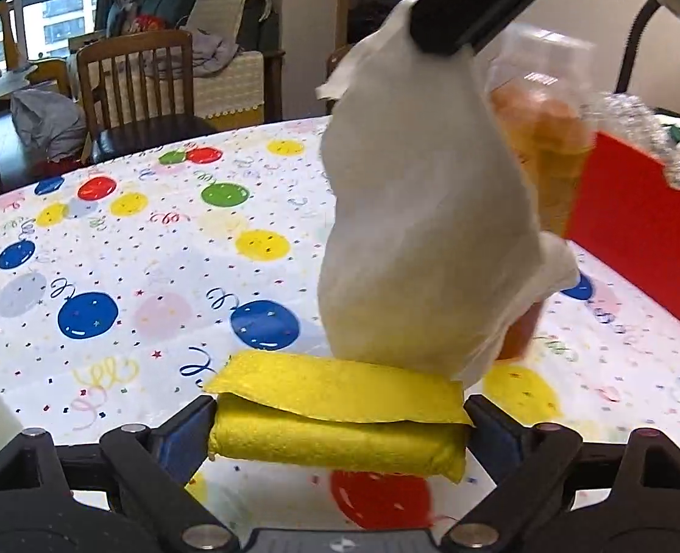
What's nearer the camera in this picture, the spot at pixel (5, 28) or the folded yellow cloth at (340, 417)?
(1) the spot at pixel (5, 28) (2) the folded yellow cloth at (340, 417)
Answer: (2)
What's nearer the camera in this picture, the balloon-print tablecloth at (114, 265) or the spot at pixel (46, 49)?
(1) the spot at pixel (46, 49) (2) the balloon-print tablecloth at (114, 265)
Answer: (2)
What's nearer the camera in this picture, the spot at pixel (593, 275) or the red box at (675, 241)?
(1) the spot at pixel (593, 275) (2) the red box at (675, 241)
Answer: (2)
